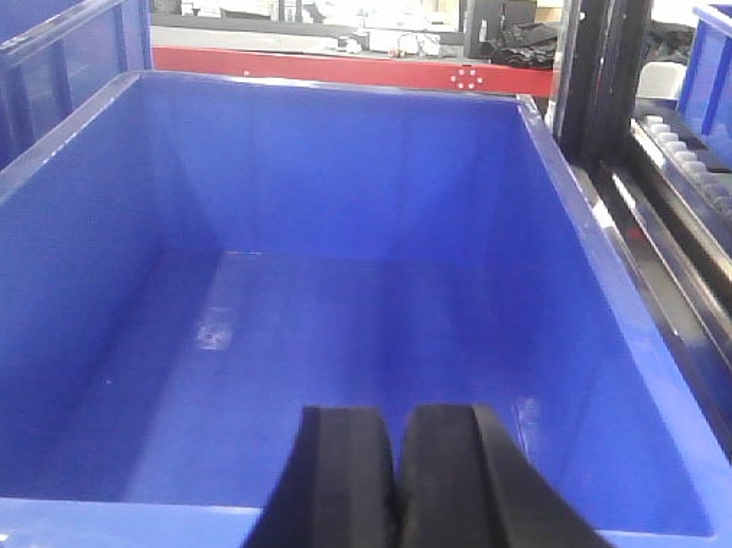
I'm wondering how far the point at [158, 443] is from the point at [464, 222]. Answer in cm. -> Around 33.7 centimetres.
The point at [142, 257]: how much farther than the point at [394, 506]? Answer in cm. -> Around 53.0 centimetres.
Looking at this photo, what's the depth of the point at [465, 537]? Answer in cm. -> Around 8.2 centimetres.
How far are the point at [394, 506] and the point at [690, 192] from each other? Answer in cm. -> Around 82.0 centimetres.
